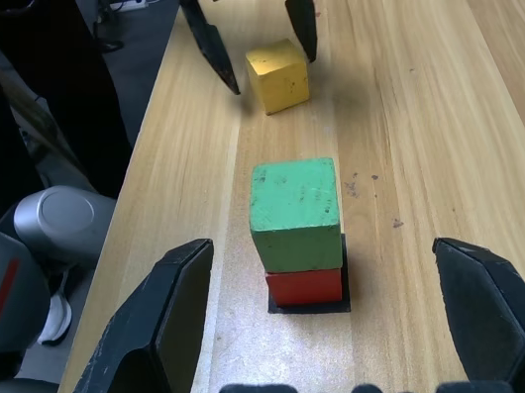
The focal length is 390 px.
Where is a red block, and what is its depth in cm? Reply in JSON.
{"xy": [306, 285], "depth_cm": 21.1}
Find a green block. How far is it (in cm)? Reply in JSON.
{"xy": [294, 212], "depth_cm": 17.7}
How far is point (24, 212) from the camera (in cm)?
44.1
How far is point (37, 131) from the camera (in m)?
1.131
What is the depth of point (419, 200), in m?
0.260
